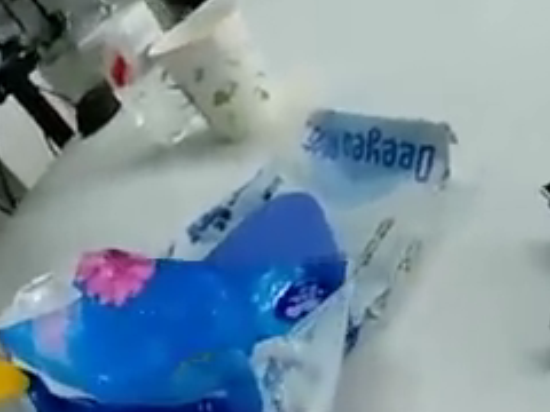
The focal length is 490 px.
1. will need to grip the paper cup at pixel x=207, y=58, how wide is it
5.1 centimetres
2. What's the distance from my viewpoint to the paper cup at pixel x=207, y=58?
28.0 centimetres
